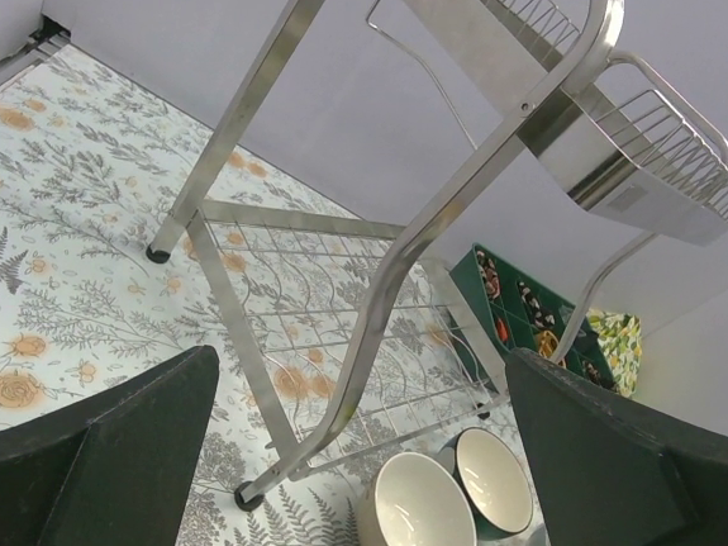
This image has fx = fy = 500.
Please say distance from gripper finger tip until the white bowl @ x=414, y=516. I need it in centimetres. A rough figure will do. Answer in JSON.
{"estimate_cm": 39}
